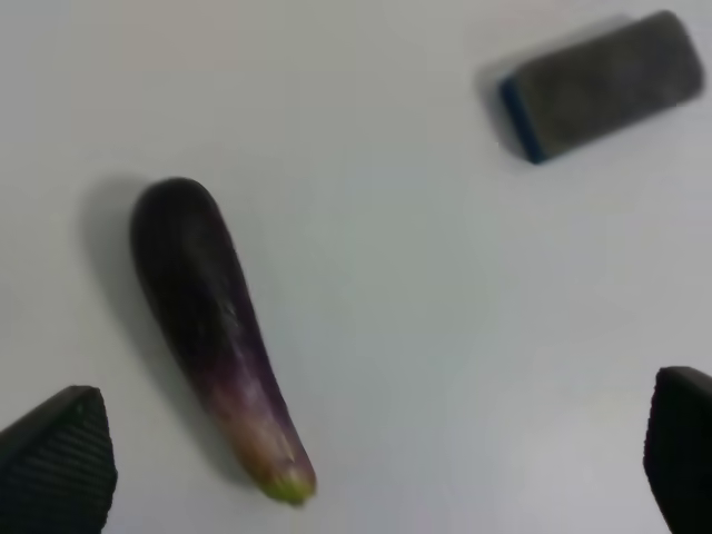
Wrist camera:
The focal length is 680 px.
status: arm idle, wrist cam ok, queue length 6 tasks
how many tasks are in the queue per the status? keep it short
6 tasks
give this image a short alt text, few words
Eggplant and dark block on pale surface
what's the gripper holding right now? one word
Nothing
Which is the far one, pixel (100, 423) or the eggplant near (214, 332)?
the eggplant near (214, 332)
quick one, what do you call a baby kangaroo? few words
A joey
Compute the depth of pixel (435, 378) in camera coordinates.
approximately 0.347 m
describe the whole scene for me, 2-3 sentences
A long dark purple eggplant lies on a plain pale surface, with its lighter end toward the bottom of the view. A dark grey block with a blue side sits at the upper right. Two black gripper fingertips show at the lower left and right edges.
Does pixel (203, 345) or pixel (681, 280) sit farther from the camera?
pixel (681, 280)
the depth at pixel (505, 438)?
approximately 0.353 m
